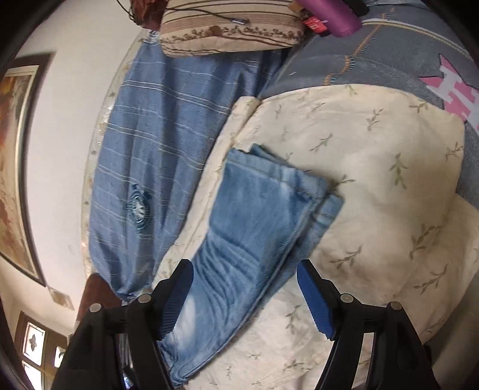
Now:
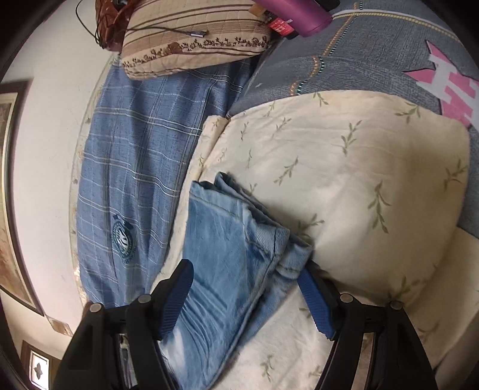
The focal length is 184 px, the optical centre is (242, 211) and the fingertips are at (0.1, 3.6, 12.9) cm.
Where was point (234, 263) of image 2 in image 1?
[269, 217]
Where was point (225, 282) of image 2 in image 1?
[258, 236]
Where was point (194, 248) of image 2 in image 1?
[224, 208]
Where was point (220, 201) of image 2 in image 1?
[258, 164]
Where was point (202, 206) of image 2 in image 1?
[238, 169]
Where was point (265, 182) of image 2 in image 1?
[301, 151]
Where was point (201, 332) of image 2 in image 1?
[222, 292]
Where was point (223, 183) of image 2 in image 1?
[261, 151]
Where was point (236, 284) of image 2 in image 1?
[272, 233]
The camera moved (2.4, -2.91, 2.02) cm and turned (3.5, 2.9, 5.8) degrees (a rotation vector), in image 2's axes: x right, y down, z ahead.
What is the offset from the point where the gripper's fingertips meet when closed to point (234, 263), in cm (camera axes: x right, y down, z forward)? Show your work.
In image 1: (269, 217)
Lens distortion: small
Without the rotation = (269, 217) rotated by (-3.5, -2.9, -5.8) degrees = (261, 226)
Parallax in y = 226 - 263 = -37 px
Pixels from centre = 226 - 211 = 15 px
Depth = (focal length · move down - pixels from centre · move ahead) / parallax = (184 · (-2.91) - 15 · 2.02) / (-37) = (-535.44 - 30.3) / (-37) = -565.74 / (-37) = 15.3 cm
Right of the camera ≈ -0.8 cm
Down from the camera ≈ 4.5 cm
From the fingertips = (right, down, depth) - fingertips = (-0.8, 4.5, 15.3) - (0.1, 3.6, 12.9) = (-0.9, 0.9, 2.4) cm
Would the fingertips close on that exact spot? no
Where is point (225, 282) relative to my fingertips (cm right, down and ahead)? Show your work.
In image 1: (258, 236)
Lens distortion: too large to triangulate
Depth ≈ 15.3 cm
Right of the camera ≈ -1.5 cm
Down from the camera ≈ 6.3 cm
From the fingertips = (right, down, depth) - fingertips = (-1.5, 6.3, 15.3) - (0.1, 3.6, 12.9) = (-1.6, 2.7, 2.4) cm
Would the fingertips close on that exact spot? no
